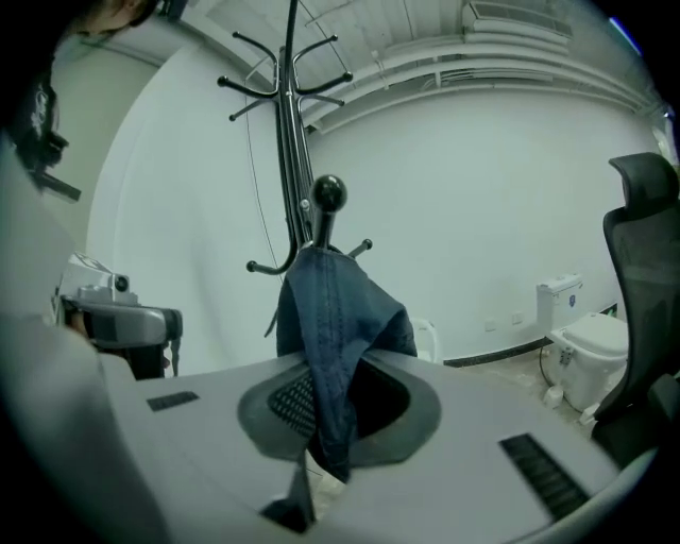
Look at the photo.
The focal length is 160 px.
The ball-tipped hook located at (327, 193) or the spot at (265, 186), which one's closer? Answer in a sentence. If something is missing from the image, reply "can't see it".
The ball-tipped hook located at (327, 193) is closer to the camera.

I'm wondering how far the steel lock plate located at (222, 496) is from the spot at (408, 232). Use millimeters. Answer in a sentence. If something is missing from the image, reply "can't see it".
can't see it

